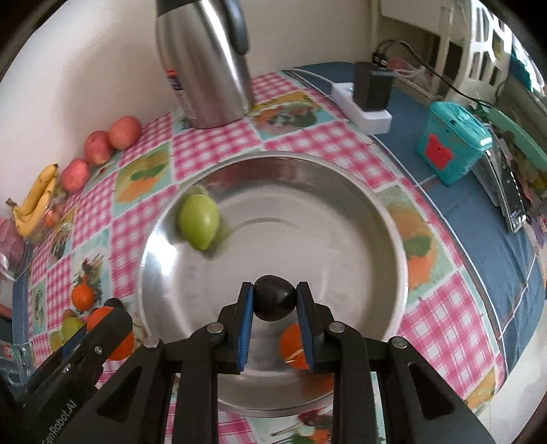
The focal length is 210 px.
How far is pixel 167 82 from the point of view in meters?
0.309

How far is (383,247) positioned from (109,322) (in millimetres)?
205

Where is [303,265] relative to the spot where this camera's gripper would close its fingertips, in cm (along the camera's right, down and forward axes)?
(2.6, -0.9, 5.4)

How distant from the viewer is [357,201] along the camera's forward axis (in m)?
0.175

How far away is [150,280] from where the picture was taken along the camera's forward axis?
0.172 m

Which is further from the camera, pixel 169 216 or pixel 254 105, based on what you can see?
pixel 254 105

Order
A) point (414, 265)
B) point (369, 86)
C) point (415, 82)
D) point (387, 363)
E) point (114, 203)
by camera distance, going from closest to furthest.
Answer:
point (387, 363), point (414, 265), point (369, 86), point (114, 203), point (415, 82)

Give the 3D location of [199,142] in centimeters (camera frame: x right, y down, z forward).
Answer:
(-11.0, -13.9, 28.0)

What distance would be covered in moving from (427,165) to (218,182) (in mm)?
265

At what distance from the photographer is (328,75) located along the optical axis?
0.340 metres

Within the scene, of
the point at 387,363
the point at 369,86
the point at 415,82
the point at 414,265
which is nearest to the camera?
the point at 387,363

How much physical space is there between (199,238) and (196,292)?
51 mm

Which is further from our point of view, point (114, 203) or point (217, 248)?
point (114, 203)

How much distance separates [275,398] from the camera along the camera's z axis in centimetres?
11.8

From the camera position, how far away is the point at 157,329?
0.489 feet

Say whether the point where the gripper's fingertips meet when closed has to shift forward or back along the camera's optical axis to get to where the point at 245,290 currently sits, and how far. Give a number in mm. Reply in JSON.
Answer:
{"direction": "back", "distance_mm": 21}

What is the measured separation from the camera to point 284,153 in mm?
199

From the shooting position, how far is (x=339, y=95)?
259 millimetres

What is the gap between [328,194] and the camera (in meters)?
0.194

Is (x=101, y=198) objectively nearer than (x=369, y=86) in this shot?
No

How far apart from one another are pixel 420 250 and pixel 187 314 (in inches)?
9.17

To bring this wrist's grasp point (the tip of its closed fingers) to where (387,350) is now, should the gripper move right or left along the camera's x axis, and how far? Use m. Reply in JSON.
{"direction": "right", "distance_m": 0.044}

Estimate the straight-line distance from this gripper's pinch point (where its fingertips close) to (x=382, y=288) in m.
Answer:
0.088

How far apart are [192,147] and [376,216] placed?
261mm

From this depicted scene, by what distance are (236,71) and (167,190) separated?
198 millimetres

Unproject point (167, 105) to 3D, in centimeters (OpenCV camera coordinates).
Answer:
(-22.9, -28.3, 35.2)

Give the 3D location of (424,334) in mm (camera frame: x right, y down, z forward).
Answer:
(134, 89, 135)
